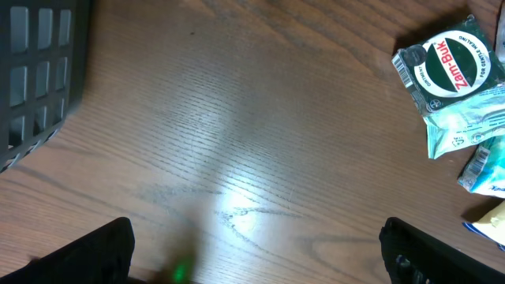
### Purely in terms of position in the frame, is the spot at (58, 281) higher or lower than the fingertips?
lower

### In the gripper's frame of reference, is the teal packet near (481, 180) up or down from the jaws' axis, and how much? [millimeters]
79 millimeters down

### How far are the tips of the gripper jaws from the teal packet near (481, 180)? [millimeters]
about 292 millimeters

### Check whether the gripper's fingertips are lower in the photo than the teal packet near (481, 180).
yes

